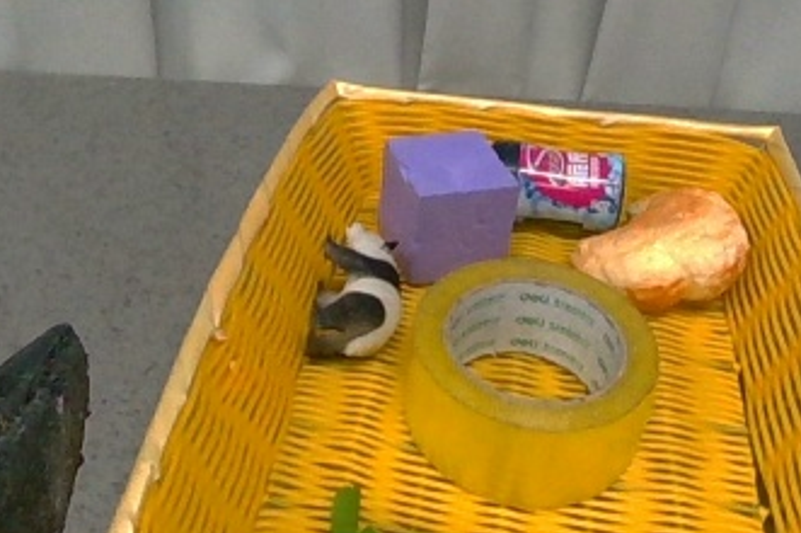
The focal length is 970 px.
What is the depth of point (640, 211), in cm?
54.1
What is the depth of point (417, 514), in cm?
41.1
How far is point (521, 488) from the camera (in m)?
0.408
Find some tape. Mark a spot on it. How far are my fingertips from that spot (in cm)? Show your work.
Where the fingertips would meet: pixel (491, 361), depth ≈ 10.2 cm
Tape: pixel (521, 451), depth ≈ 39.7 cm
Forward = object depth − fingertip depth = 39.7 − 10.2 = 29.5 cm
Right of the fingertips ≈ 4.2 cm
Down from the fingertips ≈ 9.1 cm
Straight-line distance = √(forward² + right² + down²) = √(29.5² + 4.2² + 9.1²) = 31.2 cm
